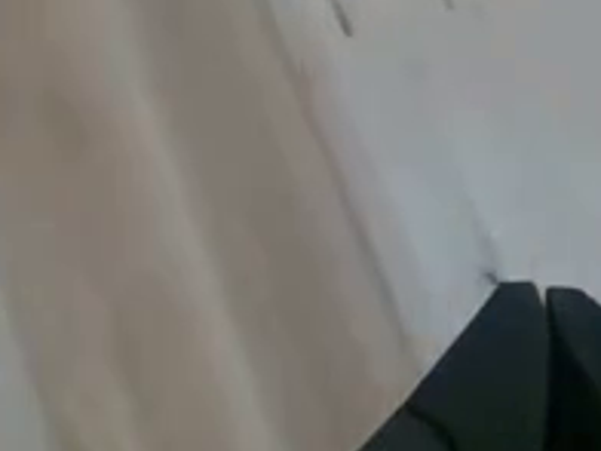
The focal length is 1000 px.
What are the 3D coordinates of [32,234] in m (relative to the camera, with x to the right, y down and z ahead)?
(-0.059, 0.002, 0.235)

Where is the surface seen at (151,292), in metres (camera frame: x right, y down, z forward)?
(-0.032, 0.015, 0.230)

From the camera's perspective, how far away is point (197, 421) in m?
0.223

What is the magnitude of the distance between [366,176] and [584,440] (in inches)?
6.24

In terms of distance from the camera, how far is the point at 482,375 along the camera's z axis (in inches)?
3.15

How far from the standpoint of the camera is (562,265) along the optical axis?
0.227m

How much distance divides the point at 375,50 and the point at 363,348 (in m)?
0.072

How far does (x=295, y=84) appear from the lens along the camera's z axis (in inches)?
9.47

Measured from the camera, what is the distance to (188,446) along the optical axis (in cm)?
22.2

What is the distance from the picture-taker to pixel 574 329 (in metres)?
0.089

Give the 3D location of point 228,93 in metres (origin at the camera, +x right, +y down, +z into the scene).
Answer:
(-0.016, -0.032, 0.241)

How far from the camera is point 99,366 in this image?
0.744 ft

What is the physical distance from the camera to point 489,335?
0.290ft

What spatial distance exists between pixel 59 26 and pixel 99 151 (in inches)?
1.33

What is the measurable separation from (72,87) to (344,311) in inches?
3.28

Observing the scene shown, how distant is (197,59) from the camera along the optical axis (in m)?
0.243
